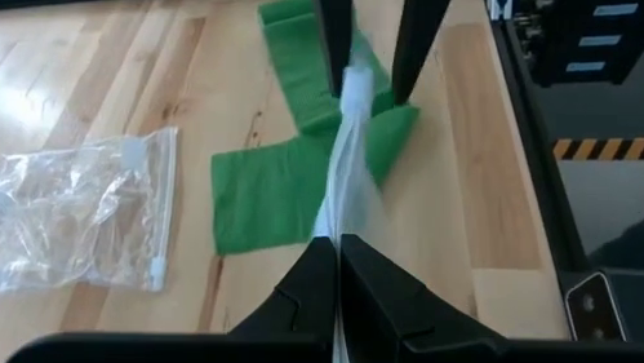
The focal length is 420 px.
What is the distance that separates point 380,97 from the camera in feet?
1.207

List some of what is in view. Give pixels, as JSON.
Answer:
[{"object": "clear sleeve", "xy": [345, 154]}]

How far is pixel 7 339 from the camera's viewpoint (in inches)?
11.37

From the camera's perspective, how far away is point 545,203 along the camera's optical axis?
12.37 inches

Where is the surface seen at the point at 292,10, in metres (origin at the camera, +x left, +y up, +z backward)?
(0.032, 0.182, -0.445)

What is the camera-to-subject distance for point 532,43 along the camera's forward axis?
588mm

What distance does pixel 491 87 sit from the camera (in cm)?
38.7

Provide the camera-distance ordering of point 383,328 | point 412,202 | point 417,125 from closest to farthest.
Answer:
point 383,328, point 412,202, point 417,125

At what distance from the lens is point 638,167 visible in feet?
3.983

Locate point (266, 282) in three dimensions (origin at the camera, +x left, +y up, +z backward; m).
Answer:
(0.040, -0.072, -0.298)

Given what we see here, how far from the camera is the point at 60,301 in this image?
0.992 ft

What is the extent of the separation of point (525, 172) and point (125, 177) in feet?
1.085

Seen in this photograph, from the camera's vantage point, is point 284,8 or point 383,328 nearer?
point 383,328

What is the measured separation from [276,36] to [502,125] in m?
0.241

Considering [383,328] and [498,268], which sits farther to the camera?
[498,268]

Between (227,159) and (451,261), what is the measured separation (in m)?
0.202

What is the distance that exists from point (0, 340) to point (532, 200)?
1.329 feet

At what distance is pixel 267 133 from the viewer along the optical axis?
381mm
